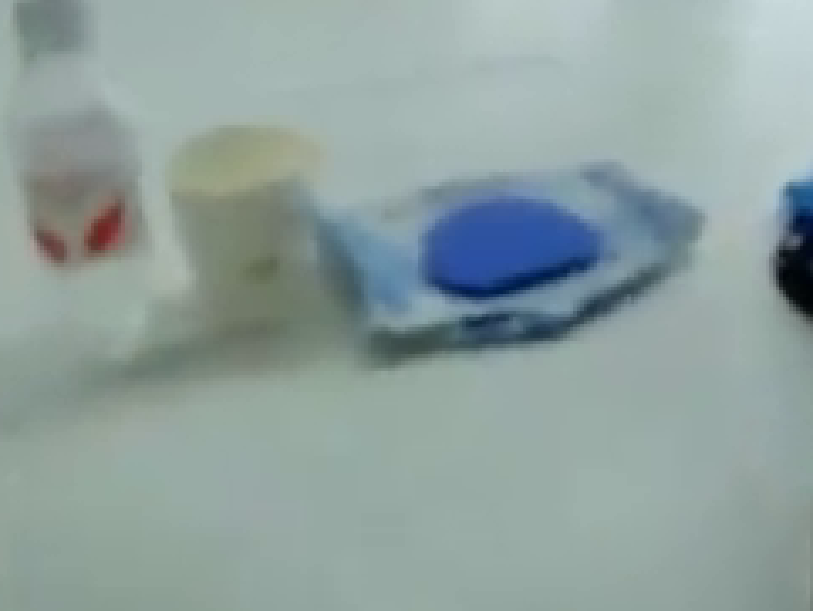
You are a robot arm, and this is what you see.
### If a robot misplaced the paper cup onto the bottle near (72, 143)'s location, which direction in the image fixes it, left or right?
Right.

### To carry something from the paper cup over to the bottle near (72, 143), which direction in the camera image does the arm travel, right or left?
Left.

